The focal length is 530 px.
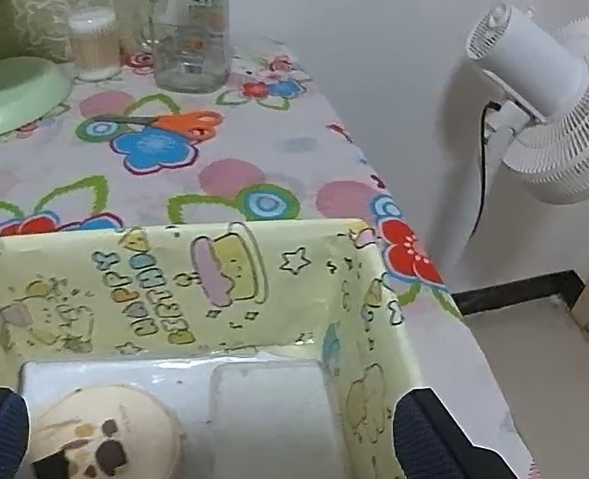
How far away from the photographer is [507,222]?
1.117 m

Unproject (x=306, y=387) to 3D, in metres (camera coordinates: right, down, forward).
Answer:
(0.006, 0.069, 0.239)

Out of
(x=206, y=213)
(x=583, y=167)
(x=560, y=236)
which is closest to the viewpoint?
(x=206, y=213)

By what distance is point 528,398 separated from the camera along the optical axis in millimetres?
1122

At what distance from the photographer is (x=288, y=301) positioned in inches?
10.01

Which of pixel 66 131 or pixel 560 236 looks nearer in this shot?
pixel 66 131

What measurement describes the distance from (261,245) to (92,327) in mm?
94

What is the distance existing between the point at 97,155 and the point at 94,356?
0.232m

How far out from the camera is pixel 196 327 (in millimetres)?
254

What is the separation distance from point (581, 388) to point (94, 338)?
1.262 meters

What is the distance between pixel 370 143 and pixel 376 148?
0.016 metres

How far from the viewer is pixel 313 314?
264 mm

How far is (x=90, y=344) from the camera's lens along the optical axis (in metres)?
0.251

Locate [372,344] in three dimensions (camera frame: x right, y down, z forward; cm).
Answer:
(3.2, 4.1, 20.6)

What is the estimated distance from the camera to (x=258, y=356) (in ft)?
0.909

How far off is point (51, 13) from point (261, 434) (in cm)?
56.8

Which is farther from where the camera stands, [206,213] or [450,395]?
[206,213]

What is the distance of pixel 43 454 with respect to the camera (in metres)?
0.216

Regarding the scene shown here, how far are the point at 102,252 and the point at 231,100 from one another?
0.337 meters

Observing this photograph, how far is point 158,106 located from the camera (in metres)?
0.505

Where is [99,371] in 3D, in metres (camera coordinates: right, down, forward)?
(-0.102, 0.070, 0.259)

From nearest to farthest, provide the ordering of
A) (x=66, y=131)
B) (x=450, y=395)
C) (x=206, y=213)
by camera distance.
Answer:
1. (x=450, y=395)
2. (x=206, y=213)
3. (x=66, y=131)

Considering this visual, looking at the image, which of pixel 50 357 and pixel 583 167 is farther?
pixel 583 167
